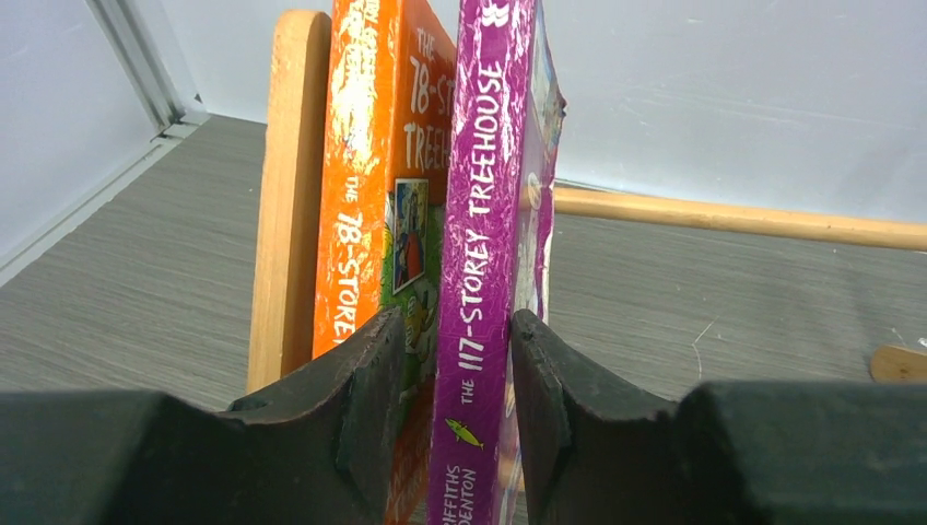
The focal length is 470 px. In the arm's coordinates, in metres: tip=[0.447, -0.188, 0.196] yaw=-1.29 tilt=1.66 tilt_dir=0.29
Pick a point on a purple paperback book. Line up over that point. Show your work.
Purple paperback book: pixel (509, 103)
Where the gripper would land: (455, 322)
Offset right in the image ≈ 0.012 m
Offset up in the image ≈ 0.027 m
Image right, in the arm's axes = (cos(yaw), sin(yaw)) = (cos(-1.29), sin(-1.29)) = (0.277, -0.961)
Image up, in the arm's axes = (-sin(yaw), cos(yaw)) = (0.961, 0.277)
Move = offset right × image right + offset up × image up = 0.012 × (0.277, -0.961) + 0.027 × (0.961, 0.277) = (0.029, -0.004) m
Goal = tip + move = (0.447, -0.188) + (0.029, -0.004) = (0.476, -0.192) m
Length of the move = √(0.029² + (-0.004)²) = 0.029 m
Lined up already (within 0.02 m)? 0.029 ≥ 0.02, so no
